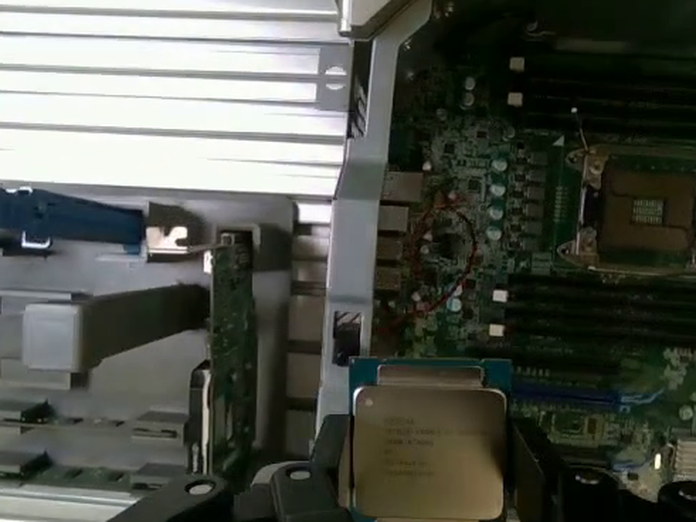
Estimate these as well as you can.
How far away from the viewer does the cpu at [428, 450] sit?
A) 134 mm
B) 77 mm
A
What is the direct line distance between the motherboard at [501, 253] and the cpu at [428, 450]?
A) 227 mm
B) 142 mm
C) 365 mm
A
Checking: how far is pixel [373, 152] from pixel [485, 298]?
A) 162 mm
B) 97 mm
A
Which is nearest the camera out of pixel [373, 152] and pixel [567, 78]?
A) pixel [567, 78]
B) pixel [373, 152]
B
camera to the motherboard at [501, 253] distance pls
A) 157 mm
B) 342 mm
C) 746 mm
B
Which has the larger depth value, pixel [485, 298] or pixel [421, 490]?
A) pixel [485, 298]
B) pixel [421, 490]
A
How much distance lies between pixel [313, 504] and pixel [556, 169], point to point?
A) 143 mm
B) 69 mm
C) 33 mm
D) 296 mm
D
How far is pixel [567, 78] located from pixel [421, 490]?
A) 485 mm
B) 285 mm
B
